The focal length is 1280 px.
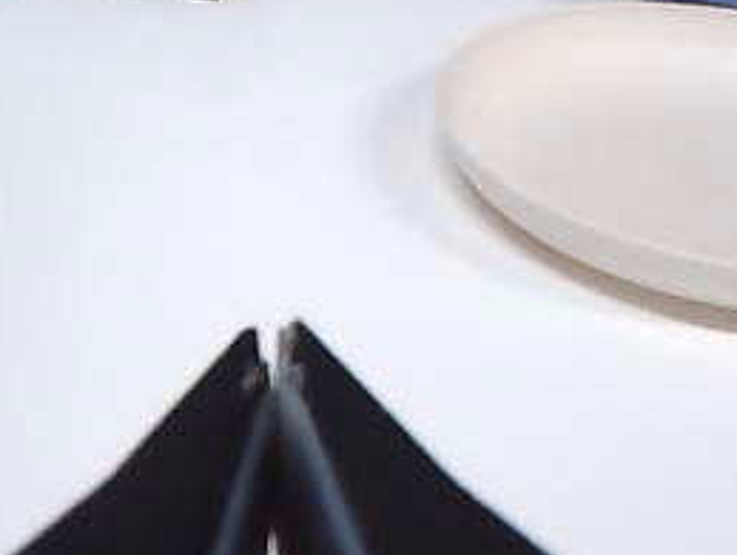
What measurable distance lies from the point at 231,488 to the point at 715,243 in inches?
13.75

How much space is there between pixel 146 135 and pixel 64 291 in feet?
0.338

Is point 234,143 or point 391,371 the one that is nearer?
point 391,371

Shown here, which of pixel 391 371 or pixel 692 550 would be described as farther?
pixel 391 371

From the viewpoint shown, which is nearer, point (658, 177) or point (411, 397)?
point (411, 397)

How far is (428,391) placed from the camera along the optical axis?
0.357 m

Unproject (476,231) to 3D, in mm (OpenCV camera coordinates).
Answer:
(36, -15, 428)

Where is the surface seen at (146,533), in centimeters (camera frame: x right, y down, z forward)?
(-1.5, 1.7, 9.0)

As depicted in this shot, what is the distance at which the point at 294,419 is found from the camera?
11.1 cm

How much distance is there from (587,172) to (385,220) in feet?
0.257

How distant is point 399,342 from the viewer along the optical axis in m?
0.375

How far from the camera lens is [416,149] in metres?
0.472

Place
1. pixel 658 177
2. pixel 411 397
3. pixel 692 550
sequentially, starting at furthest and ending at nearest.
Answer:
pixel 658 177
pixel 411 397
pixel 692 550

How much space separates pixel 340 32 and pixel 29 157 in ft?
0.555

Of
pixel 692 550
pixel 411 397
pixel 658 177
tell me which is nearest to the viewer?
pixel 692 550

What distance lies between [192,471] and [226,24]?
48.0 centimetres

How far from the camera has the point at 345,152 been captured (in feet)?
1.538

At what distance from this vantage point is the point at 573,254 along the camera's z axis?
0.397 metres

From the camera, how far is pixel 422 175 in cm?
45.8

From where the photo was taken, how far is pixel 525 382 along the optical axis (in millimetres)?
364

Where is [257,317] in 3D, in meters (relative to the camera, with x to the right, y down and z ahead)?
(-0.033, 0.012, 0.380)

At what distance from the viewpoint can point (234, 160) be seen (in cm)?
45.7

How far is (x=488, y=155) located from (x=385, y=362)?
0.114m
